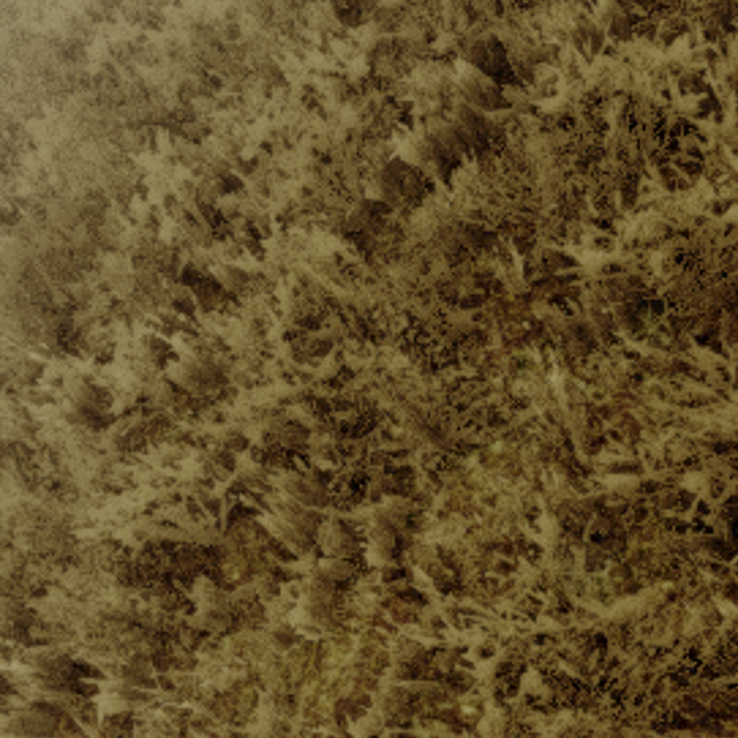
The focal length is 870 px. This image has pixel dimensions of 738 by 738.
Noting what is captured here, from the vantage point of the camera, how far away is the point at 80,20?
6.04m

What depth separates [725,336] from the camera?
3.14m

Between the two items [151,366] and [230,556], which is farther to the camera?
[151,366]

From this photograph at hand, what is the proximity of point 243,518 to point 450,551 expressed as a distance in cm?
97

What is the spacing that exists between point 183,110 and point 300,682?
3628mm

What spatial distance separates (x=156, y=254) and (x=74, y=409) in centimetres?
91

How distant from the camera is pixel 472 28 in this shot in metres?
4.13

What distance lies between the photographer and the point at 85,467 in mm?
3806

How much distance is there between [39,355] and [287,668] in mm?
2196

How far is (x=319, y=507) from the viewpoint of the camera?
3.53 meters

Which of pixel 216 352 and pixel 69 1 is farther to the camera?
pixel 69 1

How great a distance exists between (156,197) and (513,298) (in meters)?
1.79

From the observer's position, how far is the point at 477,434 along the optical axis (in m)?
3.50

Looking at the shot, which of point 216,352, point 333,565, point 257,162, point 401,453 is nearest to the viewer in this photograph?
point 333,565

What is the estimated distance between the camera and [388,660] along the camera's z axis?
3180 mm

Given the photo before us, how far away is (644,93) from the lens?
3.40 metres

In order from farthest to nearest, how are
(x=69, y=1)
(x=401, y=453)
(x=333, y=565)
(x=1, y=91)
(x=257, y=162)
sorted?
(x=1, y=91)
(x=69, y=1)
(x=257, y=162)
(x=401, y=453)
(x=333, y=565)

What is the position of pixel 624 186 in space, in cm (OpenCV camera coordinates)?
(96, -71, 378)

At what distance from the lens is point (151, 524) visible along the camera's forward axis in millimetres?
3451

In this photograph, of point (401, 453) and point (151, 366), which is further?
point (151, 366)

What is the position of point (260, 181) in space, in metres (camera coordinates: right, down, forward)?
(-0.59, -0.96, 4.51)

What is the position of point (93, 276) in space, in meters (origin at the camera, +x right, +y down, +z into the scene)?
(-1.55, -0.52, 4.70)

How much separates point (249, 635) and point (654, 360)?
5.70 feet
